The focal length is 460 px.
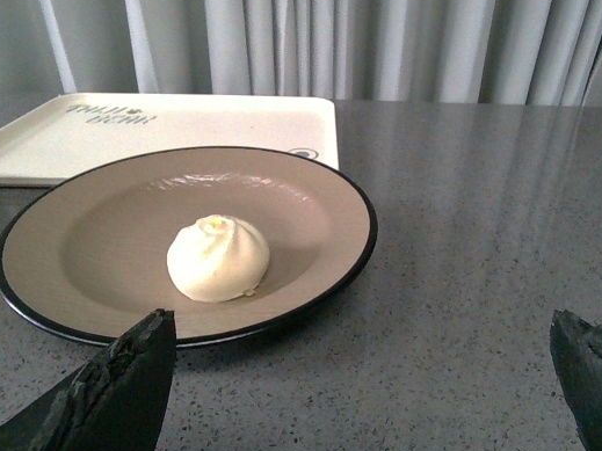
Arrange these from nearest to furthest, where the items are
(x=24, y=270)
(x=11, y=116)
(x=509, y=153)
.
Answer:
(x=24, y=270) → (x=509, y=153) → (x=11, y=116)

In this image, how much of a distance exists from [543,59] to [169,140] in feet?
1.79

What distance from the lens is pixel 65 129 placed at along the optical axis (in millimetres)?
577

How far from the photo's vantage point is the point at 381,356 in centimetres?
25.7

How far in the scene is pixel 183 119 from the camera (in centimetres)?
60.4

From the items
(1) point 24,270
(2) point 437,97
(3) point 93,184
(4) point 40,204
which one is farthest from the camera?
(2) point 437,97

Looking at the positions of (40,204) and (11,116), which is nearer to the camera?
(40,204)

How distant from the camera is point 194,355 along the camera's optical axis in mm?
259

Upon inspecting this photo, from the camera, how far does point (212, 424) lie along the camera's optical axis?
0.22 metres

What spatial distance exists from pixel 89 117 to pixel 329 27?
0.35 m

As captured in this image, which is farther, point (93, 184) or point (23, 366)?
point (93, 184)

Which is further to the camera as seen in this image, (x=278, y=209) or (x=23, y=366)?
(x=278, y=209)

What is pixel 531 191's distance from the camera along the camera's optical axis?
43.6cm

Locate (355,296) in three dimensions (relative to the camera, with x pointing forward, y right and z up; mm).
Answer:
(303, 36, -46)

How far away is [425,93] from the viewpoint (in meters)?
0.72

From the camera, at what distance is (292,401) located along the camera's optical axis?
23.2 centimetres

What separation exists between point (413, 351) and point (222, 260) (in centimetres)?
11.9

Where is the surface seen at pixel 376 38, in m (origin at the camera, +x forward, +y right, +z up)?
(0.671, 0.111, 0.275)

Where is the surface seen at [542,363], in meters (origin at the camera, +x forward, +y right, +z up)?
(0.253, 0.135, -0.077)

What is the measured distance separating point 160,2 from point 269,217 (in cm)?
45.8

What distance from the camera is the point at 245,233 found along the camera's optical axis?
0.26 m

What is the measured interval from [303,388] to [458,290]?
0.13 m

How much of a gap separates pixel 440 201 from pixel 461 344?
18.3cm
